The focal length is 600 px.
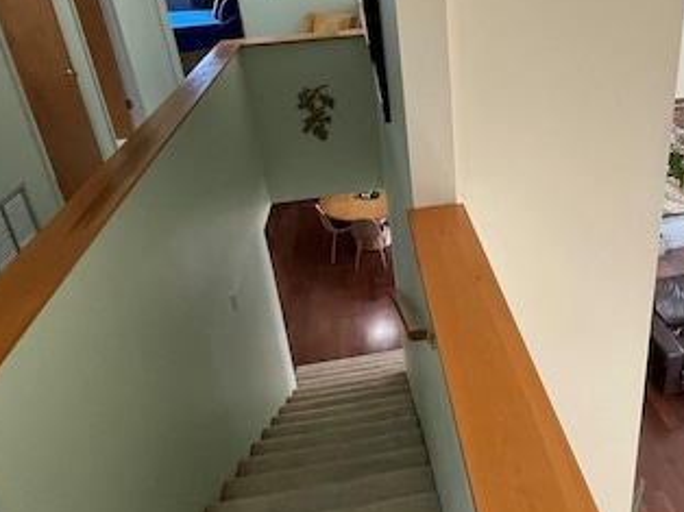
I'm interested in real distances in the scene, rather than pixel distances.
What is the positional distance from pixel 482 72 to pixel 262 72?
2432 millimetres

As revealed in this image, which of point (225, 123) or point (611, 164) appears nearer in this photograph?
point (611, 164)

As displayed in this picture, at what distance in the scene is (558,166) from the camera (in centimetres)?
180

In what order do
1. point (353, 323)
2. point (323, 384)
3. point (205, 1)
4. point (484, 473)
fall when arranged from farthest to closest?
point (205, 1)
point (353, 323)
point (323, 384)
point (484, 473)

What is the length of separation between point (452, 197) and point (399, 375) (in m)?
2.36

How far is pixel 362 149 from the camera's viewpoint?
4091mm

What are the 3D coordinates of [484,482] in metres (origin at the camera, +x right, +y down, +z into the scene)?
(0.22, 0.34, 0.96)

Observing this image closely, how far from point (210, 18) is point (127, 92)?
303 centimetres

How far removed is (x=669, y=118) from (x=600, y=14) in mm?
435

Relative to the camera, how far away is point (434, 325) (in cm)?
134

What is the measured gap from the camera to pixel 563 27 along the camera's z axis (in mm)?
1581

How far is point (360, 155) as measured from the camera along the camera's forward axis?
4.12m

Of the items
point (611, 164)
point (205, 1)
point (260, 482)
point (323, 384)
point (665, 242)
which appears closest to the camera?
point (611, 164)

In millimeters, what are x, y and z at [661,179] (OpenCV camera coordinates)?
(1060, -249, 1854)

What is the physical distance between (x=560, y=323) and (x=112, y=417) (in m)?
1.41

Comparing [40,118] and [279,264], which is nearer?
[40,118]

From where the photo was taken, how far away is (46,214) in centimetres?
374

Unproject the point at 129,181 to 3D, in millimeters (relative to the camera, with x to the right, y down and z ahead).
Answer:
(-620, -239, 1927)

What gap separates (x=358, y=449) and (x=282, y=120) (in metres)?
2.13

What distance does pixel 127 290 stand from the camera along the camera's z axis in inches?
73.4

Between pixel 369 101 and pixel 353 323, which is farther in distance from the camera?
pixel 353 323

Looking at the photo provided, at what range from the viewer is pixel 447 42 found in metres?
1.56

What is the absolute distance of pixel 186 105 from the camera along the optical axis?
8.55 ft
